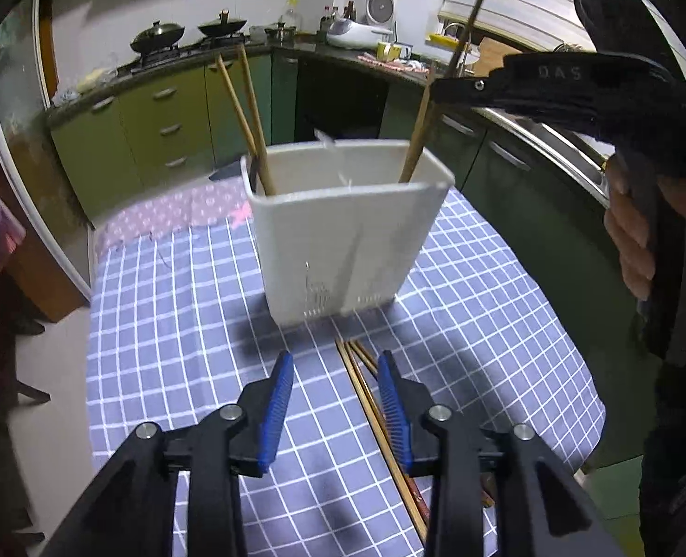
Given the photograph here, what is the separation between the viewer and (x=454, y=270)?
0.356m

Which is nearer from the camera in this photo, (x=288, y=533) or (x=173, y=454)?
(x=173, y=454)

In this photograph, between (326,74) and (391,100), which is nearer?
(391,100)

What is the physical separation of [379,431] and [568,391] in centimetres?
26.5

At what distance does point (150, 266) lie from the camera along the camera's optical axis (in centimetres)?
29.7

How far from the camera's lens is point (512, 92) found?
0.355 ft

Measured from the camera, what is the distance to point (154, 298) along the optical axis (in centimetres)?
27.3

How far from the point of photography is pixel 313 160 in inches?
7.79

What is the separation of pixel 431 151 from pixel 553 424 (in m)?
0.885

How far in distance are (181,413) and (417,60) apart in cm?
165.7

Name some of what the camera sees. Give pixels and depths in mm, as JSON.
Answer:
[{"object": "checked tablecloth", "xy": [175, 338], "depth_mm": 250}, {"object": "white utensil holder", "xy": [342, 236], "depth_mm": 192}, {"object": "loose chopsticks", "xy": [365, 403], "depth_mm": 237}]

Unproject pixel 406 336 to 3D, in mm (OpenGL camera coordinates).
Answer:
(66, -59, -287)

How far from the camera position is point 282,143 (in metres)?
1.632

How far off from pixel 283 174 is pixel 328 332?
0.156 metres

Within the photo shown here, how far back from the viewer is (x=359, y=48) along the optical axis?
110.5 centimetres

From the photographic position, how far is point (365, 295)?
27.6cm

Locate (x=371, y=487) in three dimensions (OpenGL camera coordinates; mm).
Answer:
(25, -175, -193)
